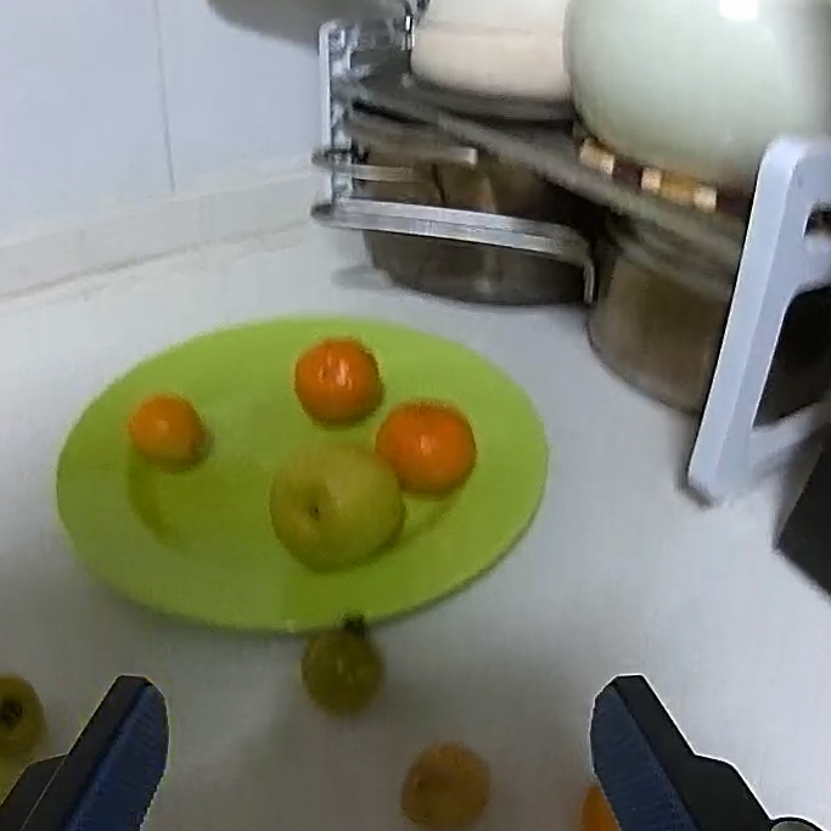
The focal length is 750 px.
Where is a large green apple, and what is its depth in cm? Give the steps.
Location: (338, 498)
Edge pixels: (271, 520), (400, 488)
Apparent size = sqrt((400 - 271)^2 + (520 - 488)^2) = 133 px
Actual size: about 4.9 cm
Depth = focal length * actual size / apparent size = 750 * 4.9 / 133 = 27.6 cm
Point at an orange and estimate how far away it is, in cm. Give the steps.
Location: (426, 443)
Edge pixels: (400, 405), (458, 485)
Apparent size = sqrt((458 - 400)^2 + (485 - 405)^2) = 99 px
Actual size: about 4.1 cm
Depth = focal length * actual size / apparent size = 750 * 4.1 / 99 = 31.1 cm
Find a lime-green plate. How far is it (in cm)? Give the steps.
Location: (189, 543)
Edge pixels: (57, 474), (545, 474)
Apparent size = 545 - 57 = 488 px
Actual size: about 21.7 cm
Depth = focal length * actual size / apparent size = 750 * 21.7 / 488 = 33.4 cm
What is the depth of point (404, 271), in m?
0.482
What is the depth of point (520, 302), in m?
0.468
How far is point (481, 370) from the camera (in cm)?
37.9
